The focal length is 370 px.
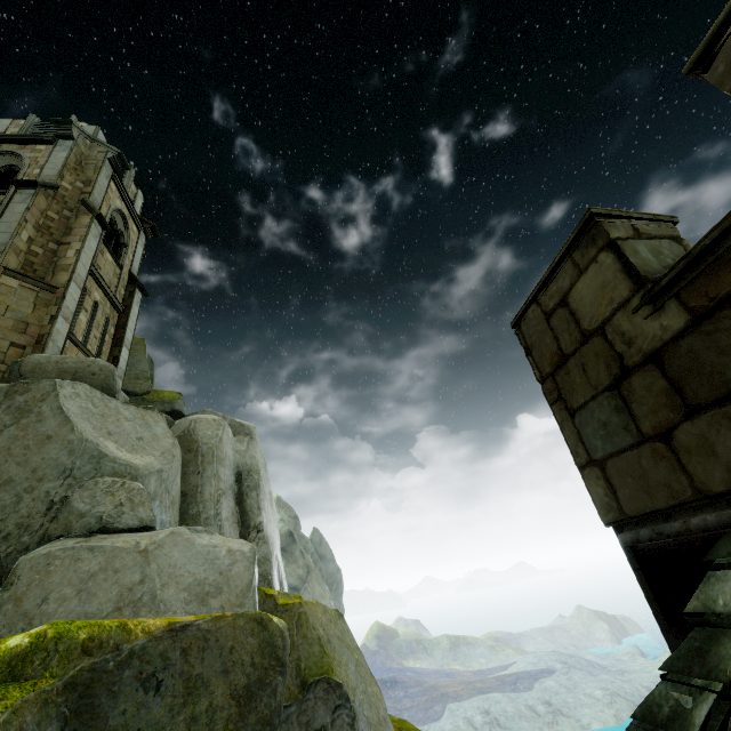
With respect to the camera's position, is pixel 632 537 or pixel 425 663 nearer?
pixel 632 537

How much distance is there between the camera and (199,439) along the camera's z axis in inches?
526

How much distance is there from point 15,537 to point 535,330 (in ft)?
32.6

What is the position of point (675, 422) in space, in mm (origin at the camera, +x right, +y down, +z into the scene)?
(1828, 333, 2154)

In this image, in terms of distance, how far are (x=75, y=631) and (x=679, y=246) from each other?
5.07m

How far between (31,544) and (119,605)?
2.58m

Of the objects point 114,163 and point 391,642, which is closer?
point 114,163

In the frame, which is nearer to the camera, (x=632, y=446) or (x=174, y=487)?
(x=632, y=446)

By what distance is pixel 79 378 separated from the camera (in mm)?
10938

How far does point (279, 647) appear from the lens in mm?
3473

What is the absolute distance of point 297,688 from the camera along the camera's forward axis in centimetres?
925

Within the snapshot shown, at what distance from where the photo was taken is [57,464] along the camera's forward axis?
26.3ft

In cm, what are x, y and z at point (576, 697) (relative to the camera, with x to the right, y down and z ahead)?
(2546, 4009, 4416)

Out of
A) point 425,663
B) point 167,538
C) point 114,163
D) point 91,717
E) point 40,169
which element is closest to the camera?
point 91,717

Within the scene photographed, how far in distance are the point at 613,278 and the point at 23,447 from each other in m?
11.1

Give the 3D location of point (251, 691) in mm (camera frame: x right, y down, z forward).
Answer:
(-957, 2746, 3078)

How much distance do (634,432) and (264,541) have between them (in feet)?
50.4

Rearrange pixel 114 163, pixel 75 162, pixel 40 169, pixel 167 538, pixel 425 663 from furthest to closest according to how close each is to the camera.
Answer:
pixel 425 663 > pixel 114 163 > pixel 75 162 > pixel 40 169 > pixel 167 538

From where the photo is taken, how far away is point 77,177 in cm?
1633

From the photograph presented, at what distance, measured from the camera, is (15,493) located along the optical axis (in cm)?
761

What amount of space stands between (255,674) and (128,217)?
75.6 feet

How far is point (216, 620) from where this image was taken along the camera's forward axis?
3.29 metres

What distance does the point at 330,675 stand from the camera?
9594mm
